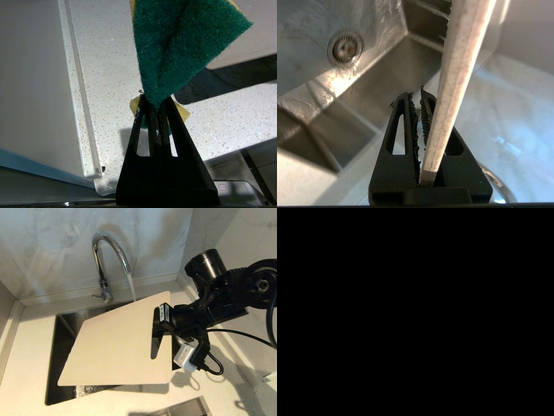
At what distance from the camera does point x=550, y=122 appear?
about 62.7 cm
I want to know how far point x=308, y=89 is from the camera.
about 50.0 cm
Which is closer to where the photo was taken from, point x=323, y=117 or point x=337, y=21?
point x=337, y=21
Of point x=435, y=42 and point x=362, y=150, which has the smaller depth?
point x=362, y=150
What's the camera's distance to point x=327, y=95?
about 55.5 cm
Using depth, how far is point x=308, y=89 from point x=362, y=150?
about 23.4 cm
